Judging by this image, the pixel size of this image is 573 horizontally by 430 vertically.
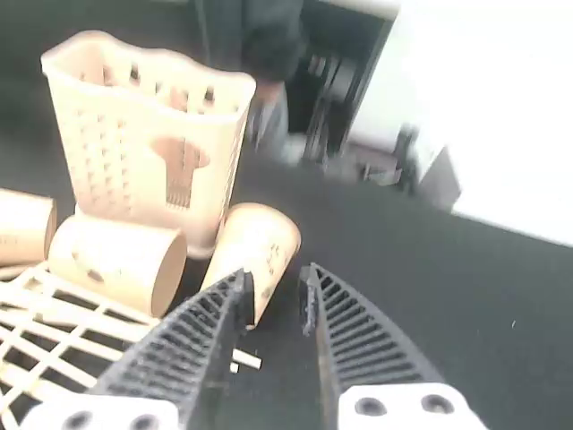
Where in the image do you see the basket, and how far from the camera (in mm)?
(148, 133), 289 mm

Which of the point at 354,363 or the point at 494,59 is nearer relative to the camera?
the point at 354,363

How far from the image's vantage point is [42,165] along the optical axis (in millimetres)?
406

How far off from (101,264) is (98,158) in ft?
0.270

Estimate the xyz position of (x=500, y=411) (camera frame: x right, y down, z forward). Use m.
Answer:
(0.186, 0.172, 0.345)

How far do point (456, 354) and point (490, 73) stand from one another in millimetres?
1183

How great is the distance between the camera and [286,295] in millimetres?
369

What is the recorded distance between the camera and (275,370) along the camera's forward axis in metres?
0.323

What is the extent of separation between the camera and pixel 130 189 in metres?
0.337

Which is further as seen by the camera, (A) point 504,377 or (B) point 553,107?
(B) point 553,107

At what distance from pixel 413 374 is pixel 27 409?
0.932 feet

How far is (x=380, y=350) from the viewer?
0.304ft

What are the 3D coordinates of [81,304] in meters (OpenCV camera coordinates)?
(-0.155, 0.073, 0.316)

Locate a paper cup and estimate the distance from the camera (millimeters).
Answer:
(255, 246), 322 millimeters

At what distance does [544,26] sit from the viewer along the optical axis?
3.826 feet

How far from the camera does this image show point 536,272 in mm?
465

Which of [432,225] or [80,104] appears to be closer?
[80,104]

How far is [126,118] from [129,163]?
44 mm

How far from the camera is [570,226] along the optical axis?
1154 millimetres
